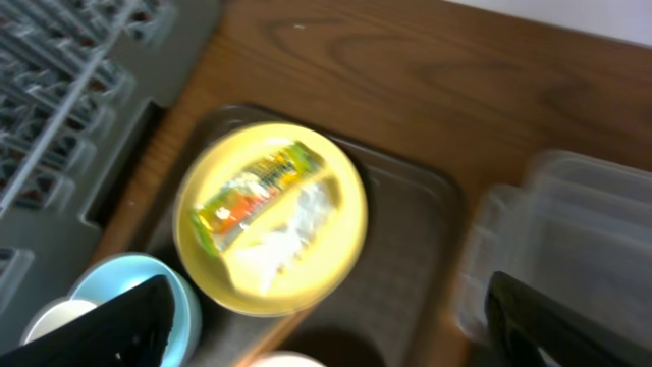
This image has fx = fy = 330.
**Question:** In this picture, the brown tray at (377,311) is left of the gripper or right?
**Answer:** Right.

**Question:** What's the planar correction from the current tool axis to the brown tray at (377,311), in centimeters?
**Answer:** The alignment correction needed for the brown tray at (377,311) in the gripper frame is 5 centimeters to the right and 16 centimeters down.

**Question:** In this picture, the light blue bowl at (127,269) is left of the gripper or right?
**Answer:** Left.

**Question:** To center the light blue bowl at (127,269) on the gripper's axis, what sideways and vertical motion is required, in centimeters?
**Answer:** The gripper should go 18 centimeters to the left and 12 centimeters down.

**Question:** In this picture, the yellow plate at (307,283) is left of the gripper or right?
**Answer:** Left.

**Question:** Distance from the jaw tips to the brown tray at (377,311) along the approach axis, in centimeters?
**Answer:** 15 centimeters ahead.

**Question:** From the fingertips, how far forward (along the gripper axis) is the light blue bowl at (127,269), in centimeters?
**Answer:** I'd say 16 centimeters.

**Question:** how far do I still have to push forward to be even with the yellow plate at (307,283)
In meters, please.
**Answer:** That'd be 0.16 meters.

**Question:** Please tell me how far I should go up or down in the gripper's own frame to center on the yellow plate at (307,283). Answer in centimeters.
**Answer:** The up/down move of the end effector in its own frame that lines it up with the yellow plate at (307,283) is 14 centimeters down.

